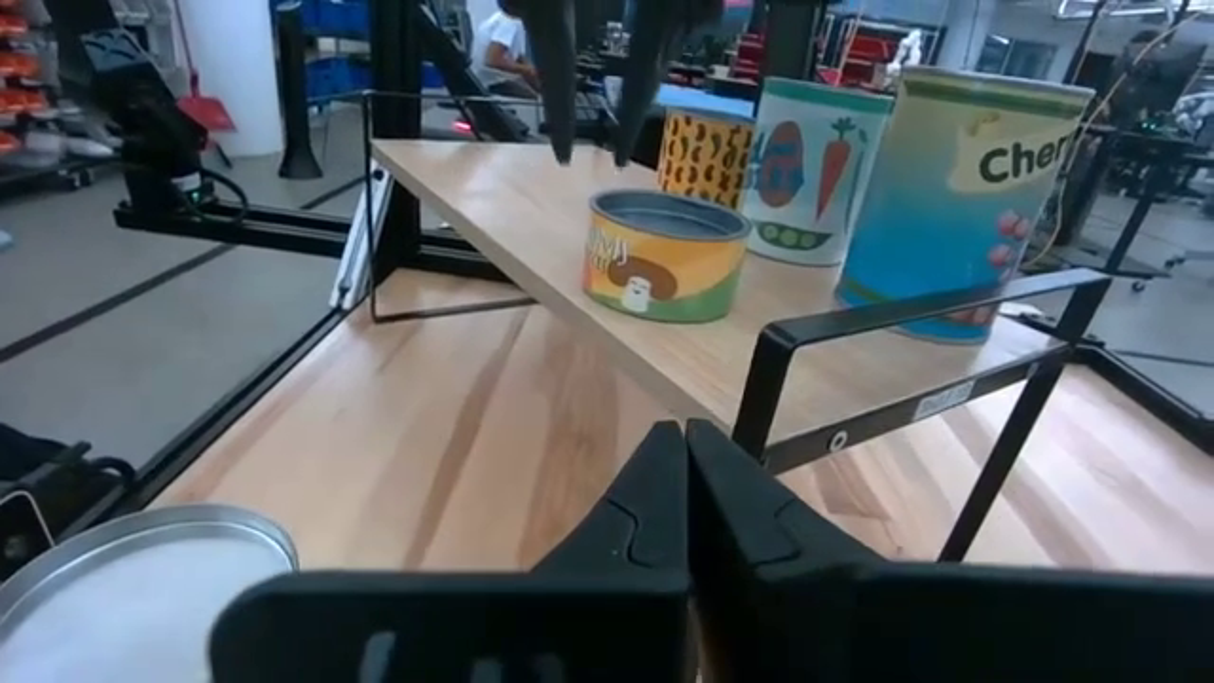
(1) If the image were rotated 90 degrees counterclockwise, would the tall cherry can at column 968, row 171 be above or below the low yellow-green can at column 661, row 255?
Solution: above
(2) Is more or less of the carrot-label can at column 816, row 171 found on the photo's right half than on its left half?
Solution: more
